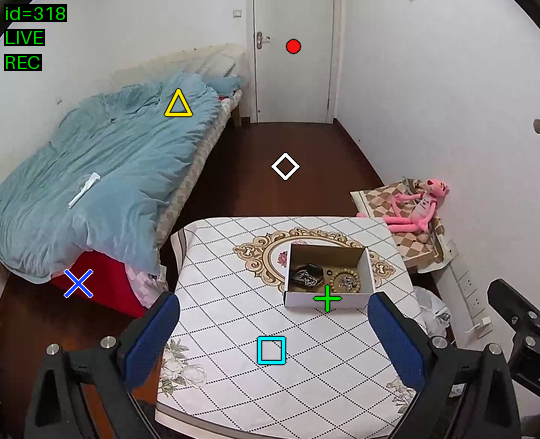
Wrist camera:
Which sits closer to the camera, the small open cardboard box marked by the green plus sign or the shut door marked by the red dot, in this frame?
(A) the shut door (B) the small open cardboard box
(B)
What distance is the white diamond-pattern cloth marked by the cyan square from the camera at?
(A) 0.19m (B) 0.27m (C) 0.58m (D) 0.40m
(D)
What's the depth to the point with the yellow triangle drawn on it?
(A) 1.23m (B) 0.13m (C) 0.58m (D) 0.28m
(A)
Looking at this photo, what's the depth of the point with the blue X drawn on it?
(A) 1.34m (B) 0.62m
(B)
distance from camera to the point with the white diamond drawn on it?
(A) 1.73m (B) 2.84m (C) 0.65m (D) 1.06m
(A)
